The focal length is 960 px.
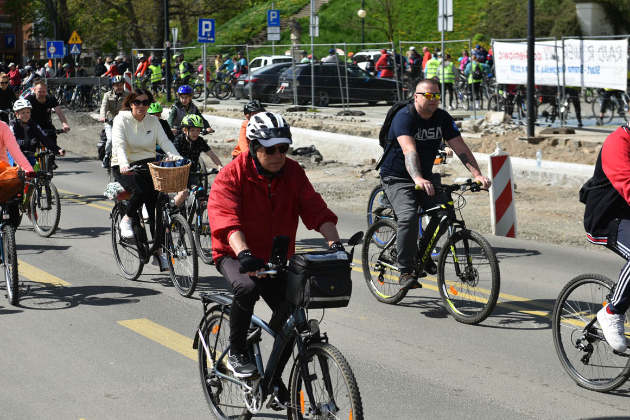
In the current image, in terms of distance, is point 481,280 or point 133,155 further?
point 133,155

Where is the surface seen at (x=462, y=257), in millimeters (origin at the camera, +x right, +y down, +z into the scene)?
(1201, 389, 7868)

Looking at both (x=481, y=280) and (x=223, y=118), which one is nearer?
(x=481, y=280)

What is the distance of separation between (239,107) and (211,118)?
3166 mm

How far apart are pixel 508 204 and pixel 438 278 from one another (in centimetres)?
400

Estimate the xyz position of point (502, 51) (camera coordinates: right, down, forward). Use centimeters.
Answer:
(445, -376, 2301)

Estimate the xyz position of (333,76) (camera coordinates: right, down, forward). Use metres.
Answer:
(0.59, -4.18, 30.18)

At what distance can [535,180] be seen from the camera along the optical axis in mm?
16914

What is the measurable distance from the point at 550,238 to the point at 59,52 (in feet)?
123

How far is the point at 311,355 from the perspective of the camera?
4.54m

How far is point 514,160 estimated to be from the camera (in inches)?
696

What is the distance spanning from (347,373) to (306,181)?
45.9 inches

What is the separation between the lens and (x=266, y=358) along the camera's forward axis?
251 inches

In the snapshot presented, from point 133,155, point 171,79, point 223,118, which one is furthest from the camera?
point 171,79

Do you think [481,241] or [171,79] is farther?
[171,79]

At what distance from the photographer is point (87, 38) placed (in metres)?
55.4

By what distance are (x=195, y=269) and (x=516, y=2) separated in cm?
4889

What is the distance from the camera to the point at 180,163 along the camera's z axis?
359 inches

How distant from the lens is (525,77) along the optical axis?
22222mm

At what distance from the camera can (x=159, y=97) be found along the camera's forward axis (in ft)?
121

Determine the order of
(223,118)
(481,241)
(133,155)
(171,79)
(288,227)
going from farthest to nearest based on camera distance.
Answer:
1. (171,79)
2. (223,118)
3. (133,155)
4. (481,241)
5. (288,227)

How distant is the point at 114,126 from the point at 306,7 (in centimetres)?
5990

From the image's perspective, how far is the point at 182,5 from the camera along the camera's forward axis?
51063 mm
